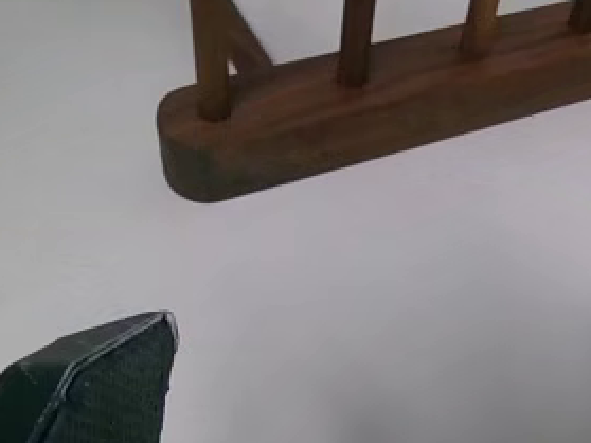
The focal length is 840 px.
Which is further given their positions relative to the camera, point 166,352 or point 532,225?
point 532,225

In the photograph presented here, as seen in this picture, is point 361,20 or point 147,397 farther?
point 361,20

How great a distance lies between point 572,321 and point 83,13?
17.6cm

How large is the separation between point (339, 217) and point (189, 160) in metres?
0.04

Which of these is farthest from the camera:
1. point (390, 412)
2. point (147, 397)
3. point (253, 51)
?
point (253, 51)

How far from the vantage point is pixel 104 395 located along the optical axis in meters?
0.08

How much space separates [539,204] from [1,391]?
17.0 centimetres

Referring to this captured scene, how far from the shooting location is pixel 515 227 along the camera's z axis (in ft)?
0.70

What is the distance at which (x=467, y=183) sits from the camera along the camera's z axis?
0.735 ft

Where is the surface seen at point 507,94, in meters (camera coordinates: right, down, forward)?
(0.059, -0.035, 0.231)

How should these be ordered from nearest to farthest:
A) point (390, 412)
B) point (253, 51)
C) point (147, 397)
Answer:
point (147, 397) → point (390, 412) → point (253, 51)

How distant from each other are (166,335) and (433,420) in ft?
0.29

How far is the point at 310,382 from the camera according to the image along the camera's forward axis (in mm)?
180

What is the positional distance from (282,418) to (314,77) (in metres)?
0.09

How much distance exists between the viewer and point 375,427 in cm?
17.2

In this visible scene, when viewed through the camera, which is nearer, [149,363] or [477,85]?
[149,363]

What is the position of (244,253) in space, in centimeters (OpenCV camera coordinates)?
(-1.2, 0.8, 20.7)

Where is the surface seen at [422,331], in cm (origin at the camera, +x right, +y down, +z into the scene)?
(3.0, 2.5, 19.0)

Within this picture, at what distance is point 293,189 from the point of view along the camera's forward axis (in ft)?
0.73

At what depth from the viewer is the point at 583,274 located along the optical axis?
0.20 meters

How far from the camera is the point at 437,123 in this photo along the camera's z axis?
23.0 centimetres

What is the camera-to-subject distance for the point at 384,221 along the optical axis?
21.5 cm
